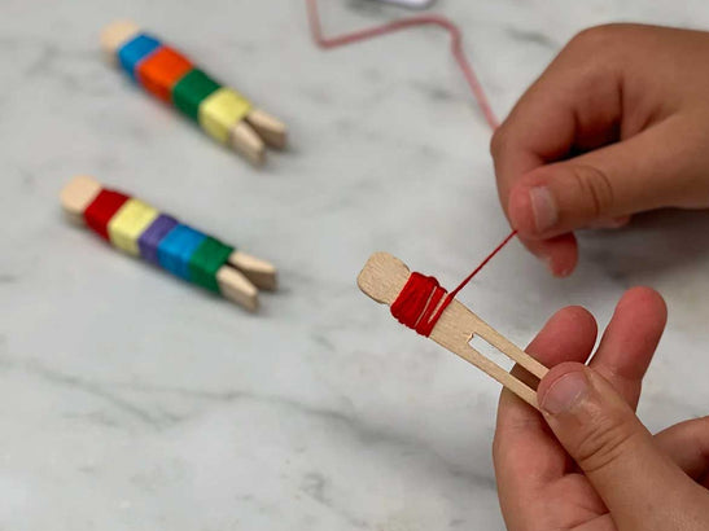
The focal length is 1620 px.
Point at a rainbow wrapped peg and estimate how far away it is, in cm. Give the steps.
Position in the image: (166, 242)
Edge pixels: (62, 191), (272, 289)
Size in pixels = √((272 − 62)² + (289 − 191)²) = 232 px
Actual size ≈ 9.0 cm
Depth = focal length × actual size / size in pixels = 1620 × 9.0 / 232 = 62.8 cm
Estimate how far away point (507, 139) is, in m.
0.622
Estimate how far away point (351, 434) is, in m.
0.605
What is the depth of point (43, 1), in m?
0.709
